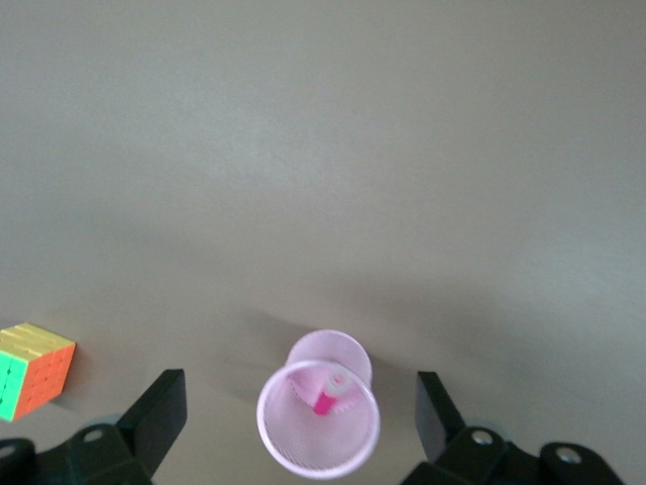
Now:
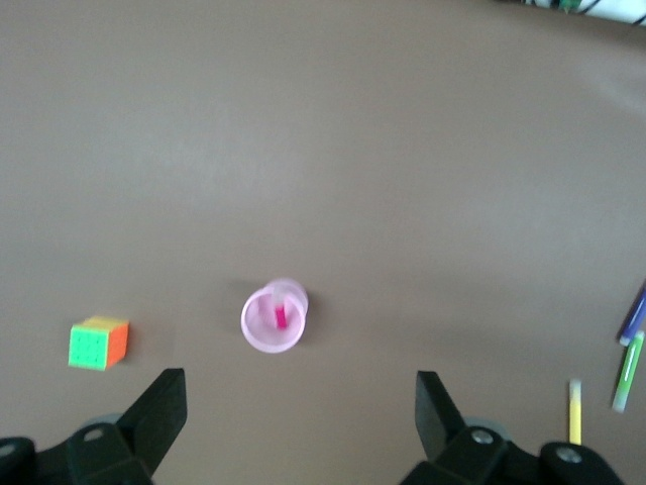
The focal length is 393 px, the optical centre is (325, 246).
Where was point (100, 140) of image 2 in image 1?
[86, 40]
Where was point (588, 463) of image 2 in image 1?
on the gripper
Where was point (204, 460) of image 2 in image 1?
out of view
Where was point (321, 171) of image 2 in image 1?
[441, 160]
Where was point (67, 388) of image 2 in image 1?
out of view
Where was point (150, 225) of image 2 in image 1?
[140, 194]
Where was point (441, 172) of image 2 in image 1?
out of view
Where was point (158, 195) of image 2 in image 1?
[162, 148]
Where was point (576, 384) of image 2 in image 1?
out of view
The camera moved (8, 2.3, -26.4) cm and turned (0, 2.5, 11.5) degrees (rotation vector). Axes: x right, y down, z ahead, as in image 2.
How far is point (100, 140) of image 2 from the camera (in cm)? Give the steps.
Same point in image 1: (86, 40)
Lens distortion: small
With the camera's turn undone = (86, 40) rotated by (0, -2.5, -11.5) degrees = (24, 89)
Disparity in x = 24 - 100 = -76 px
Pixels from centre = 24 - 325 = -301 px
Depth = (focal length · move right - pixels from centre · move ahead) / disparity = (393 · 8 - (-301) · (-26.4)) / (-76) = (3144 - 7946.4) / (-76) = -4802.4 / (-76) = 63.2 cm
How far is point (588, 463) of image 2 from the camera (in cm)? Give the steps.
Same point in image 1: it moves with the camera, so can't triangulate
Estimated depth ≈ 9.3 cm
